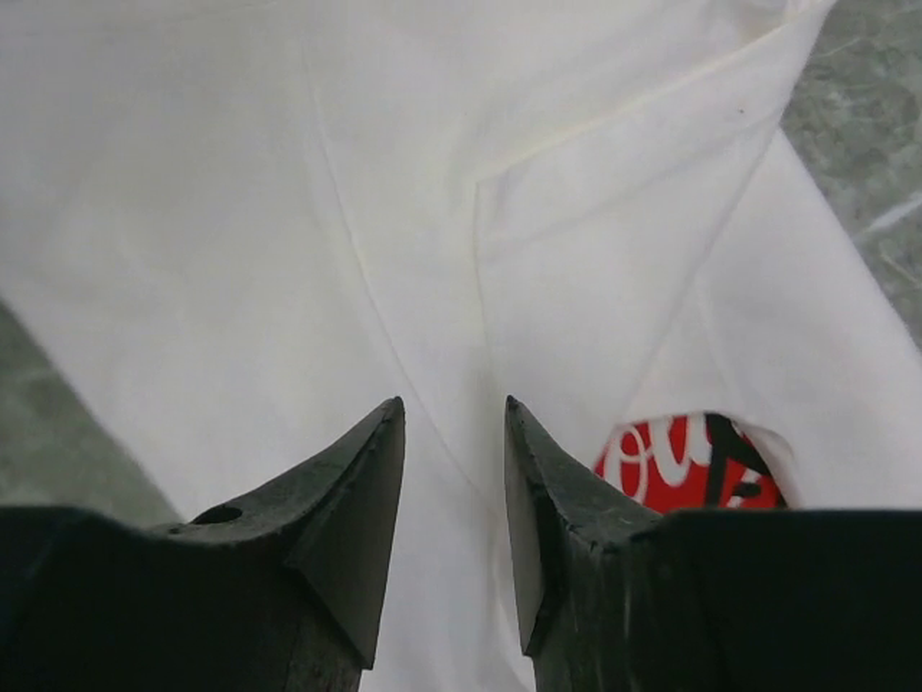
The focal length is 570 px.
> Which side of the fingers is the white fabric at x=285, y=215 on, and how far over in centimeters?
Left: 6 cm
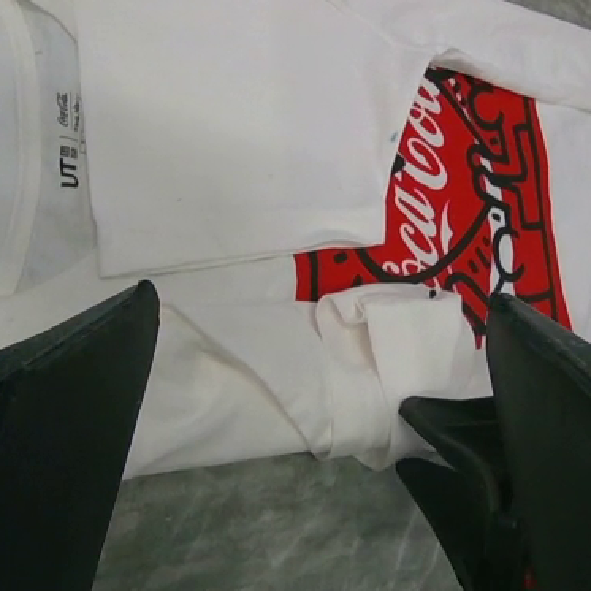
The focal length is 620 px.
> Which side of the fingers is the white fabric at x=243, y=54 on, and how far over in centimeters?
Left: 6 cm
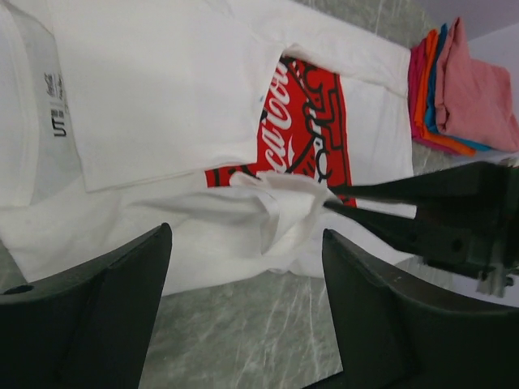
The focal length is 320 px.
> Which side of the fingers is the white fabric at x=235, y=232 on, and how far over in centimeters?
Left: 2 cm
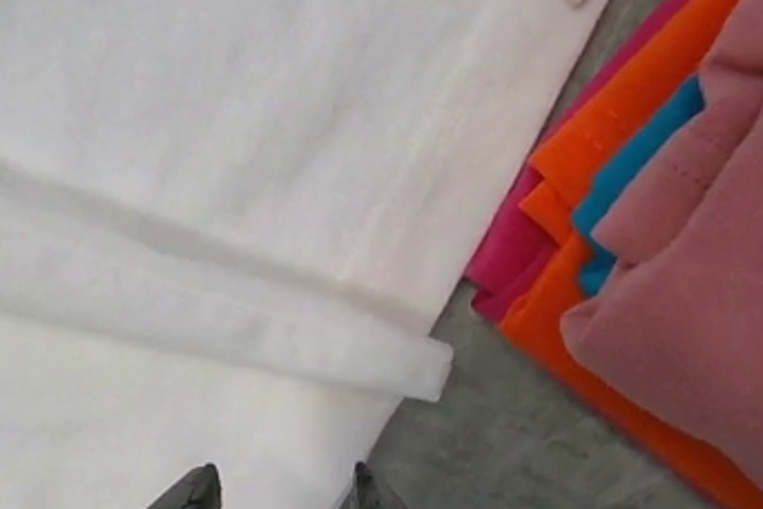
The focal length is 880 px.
> Which side of the fingers is the white cloth at x=195, y=101 on, and how far over in centimeters?
Left: 2 cm
